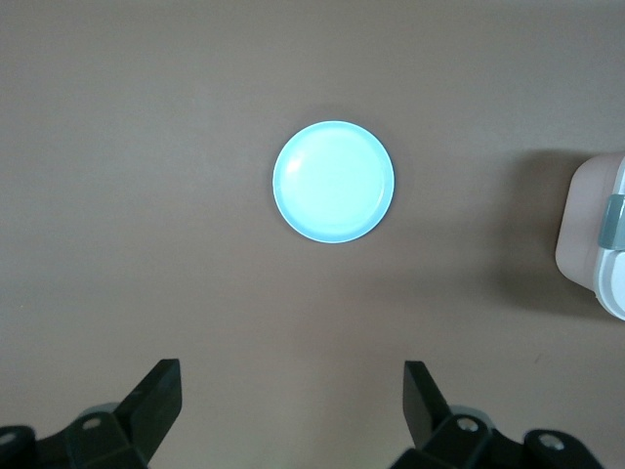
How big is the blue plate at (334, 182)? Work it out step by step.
Actual size ~ 18.7 cm
Edge pixels: (272, 181), (395, 181)
Apparent size = 395 - 272 = 123 px
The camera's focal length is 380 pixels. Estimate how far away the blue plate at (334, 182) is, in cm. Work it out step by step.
Distance from the camera = focal length * actual size / apparent size = 380 * 18.7 / 123 = 57.8 cm
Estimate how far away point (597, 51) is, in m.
0.552
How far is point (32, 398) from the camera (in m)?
0.672
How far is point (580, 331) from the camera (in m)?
0.616
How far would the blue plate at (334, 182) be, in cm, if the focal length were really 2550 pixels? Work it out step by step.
Distance from the camera = focal length * actual size / apparent size = 2550 * 18.7 / 123 = 387.7 cm
